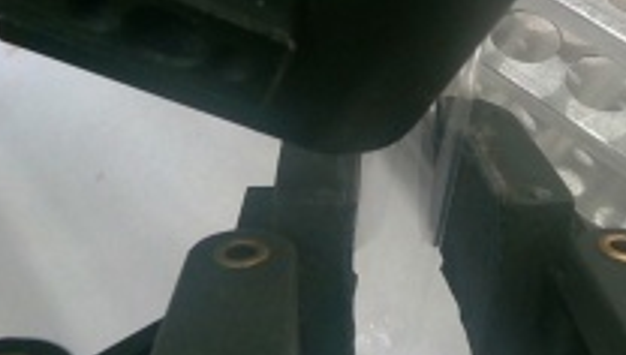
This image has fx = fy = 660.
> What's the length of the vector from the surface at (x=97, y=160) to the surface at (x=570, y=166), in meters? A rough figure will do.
0.14 meters
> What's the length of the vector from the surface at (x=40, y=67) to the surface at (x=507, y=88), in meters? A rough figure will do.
0.16 meters
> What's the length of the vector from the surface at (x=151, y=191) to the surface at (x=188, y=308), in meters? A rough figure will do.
0.14 meters
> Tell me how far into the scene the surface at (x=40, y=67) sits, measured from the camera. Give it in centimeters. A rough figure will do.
23 centimeters
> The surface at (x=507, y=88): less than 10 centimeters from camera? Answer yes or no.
no
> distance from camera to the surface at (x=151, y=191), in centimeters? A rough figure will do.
20 centimeters
